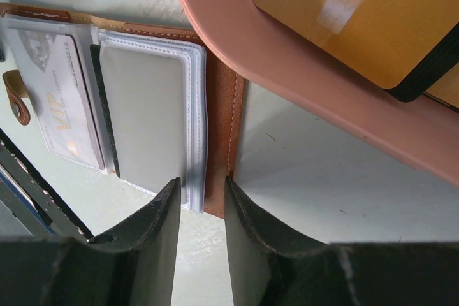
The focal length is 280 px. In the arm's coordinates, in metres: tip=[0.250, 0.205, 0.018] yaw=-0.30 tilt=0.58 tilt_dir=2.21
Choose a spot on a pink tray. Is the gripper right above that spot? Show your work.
Pink tray: at (415, 130)
Where the gripper would land: (202, 184)
Gap right in the image ~ 0.074 m
Gap up in the image ~ 0.061 m
Image right, in the arm's axes = (cos(yaw), sin(yaw)) = (cos(-0.30), sin(-0.30)) = (0.955, -0.296)
Image up, in the arm's axes = (-sin(yaw), cos(yaw)) = (0.296, 0.955)
Move = gap right * image right + gap up * image up = 0.074 * (0.955, -0.296) + 0.061 * (0.296, 0.955) = (0.089, 0.036) m
Target = tip + move = (0.250, 0.205) + (0.089, 0.036) = (0.339, 0.241) m
Length of the move = sqrt(0.089**2 + 0.036**2) = 0.096 m
Lined up (within 0.02 m)? 0.096 >= 0.02, so no
